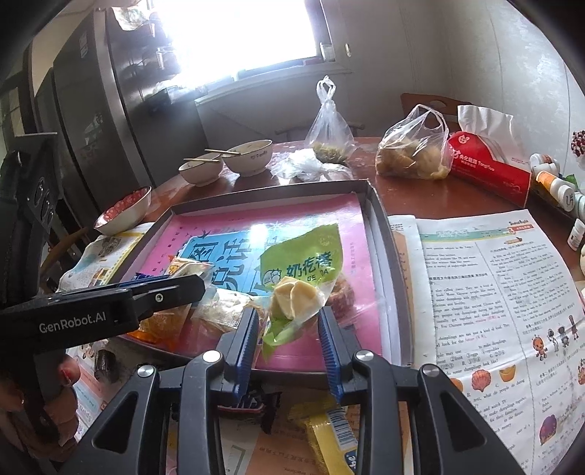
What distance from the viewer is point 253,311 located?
11.3 centimetres

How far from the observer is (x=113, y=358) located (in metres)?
0.160

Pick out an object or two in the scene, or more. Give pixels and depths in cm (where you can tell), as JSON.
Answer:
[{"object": "yellow packet", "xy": [329, 428], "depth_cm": 9.5}, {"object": "red tissue pack", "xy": [490, 164]}, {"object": "green milk-snack bag", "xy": [300, 278]}, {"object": "red-wrapped sweet", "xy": [344, 292], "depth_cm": 14.4}, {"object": "tray", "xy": [380, 234], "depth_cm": 20.4}]

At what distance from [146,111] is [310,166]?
3.082ft

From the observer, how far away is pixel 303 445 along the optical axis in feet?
0.343

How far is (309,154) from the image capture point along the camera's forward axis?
331 mm

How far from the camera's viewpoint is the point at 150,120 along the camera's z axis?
745 millimetres

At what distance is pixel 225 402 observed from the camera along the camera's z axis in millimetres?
66

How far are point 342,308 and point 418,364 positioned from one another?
73 mm

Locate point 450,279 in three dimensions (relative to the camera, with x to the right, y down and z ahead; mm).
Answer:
(152, 23, 173)

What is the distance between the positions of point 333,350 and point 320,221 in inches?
7.44

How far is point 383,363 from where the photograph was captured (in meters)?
0.073

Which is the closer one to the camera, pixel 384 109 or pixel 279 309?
pixel 279 309

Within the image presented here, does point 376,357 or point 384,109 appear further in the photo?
point 384,109

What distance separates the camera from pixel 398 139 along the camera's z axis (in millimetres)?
320

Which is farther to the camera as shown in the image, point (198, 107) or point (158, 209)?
point (198, 107)

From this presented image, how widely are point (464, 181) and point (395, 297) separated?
32.4 cm

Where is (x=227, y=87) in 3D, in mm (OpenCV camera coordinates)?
(-366, -986, 1001)
